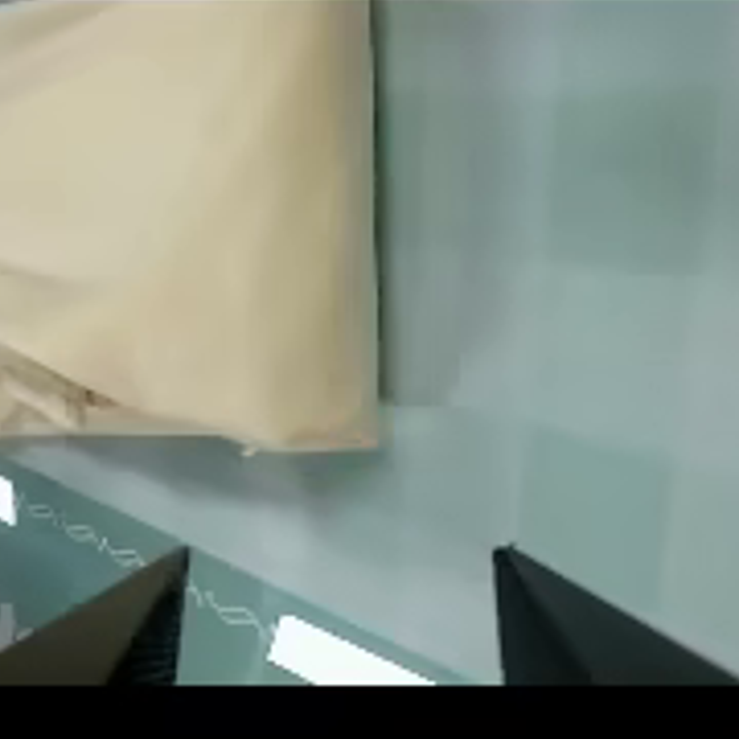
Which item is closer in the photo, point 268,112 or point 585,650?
point 585,650

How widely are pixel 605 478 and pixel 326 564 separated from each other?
0.108m

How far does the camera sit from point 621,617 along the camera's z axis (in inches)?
6.18

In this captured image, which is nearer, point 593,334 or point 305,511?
point 593,334

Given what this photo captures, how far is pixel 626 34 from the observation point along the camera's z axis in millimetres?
204

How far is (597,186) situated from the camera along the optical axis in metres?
0.215

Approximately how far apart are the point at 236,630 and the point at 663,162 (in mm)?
223

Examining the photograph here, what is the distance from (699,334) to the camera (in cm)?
20.5

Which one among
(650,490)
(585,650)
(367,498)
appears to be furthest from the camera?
(367,498)

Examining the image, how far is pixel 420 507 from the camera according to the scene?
0.268 metres

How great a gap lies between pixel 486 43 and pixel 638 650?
147 mm

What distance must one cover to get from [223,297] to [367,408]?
49 millimetres

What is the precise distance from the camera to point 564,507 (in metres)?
0.235

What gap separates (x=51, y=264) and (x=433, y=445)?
12.7 cm

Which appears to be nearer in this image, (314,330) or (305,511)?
(314,330)

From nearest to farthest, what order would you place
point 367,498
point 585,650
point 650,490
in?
point 585,650, point 650,490, point 367,498

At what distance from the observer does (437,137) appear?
24.3 cm

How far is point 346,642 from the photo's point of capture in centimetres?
29.9

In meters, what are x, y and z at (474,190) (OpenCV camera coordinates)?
(0.026, -0.045, 0.238)

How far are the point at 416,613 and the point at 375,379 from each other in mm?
72

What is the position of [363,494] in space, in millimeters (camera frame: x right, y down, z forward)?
(-2, 38, 283)

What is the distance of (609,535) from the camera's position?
0.745 ft

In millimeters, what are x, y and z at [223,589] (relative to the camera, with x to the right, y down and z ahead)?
(-53, 80, 341)
